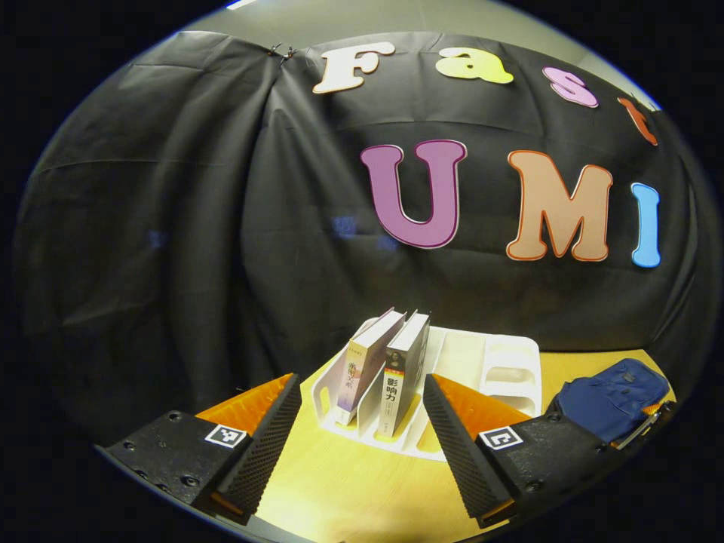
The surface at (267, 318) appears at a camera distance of 67.4 cm.
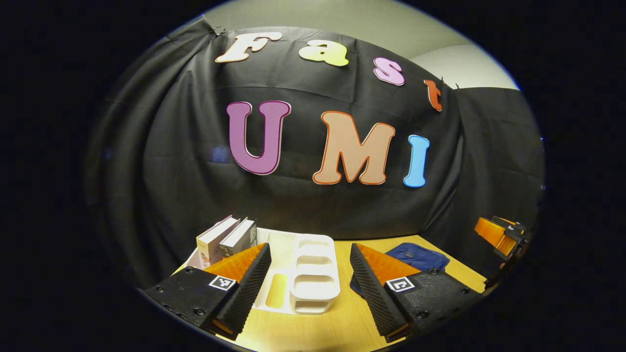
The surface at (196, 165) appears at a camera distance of 48.7 cm.
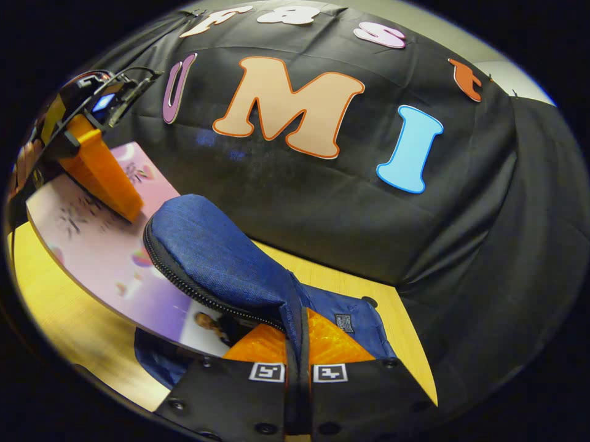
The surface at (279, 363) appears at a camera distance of 6.4 cm.
